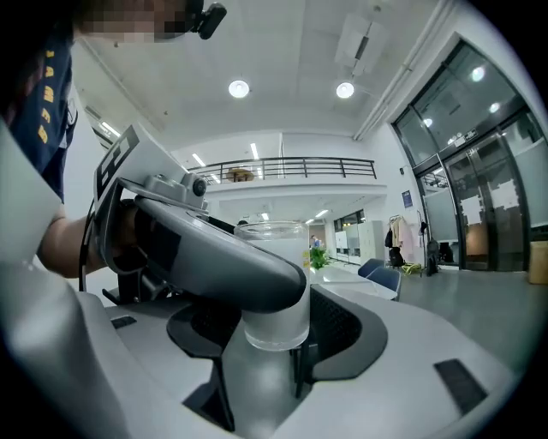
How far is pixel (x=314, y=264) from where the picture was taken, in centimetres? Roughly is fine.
Around 122 cm
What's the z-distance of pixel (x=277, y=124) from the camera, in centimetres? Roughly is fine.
Around 384 cm
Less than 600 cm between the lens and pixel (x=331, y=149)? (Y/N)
Y
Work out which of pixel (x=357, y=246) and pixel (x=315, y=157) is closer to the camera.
Pixel (x=315, y=157)
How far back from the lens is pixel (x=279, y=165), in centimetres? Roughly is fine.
Around 388 cm
